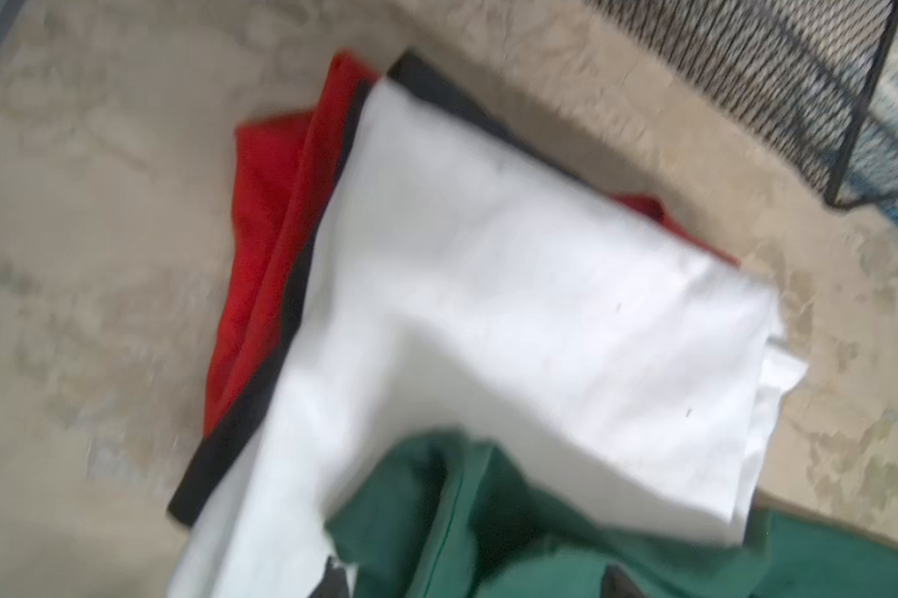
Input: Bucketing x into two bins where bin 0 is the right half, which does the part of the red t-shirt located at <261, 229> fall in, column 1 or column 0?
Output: column 1
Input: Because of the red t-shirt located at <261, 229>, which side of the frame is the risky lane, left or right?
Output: left
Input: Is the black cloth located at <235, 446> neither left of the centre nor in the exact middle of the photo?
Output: no
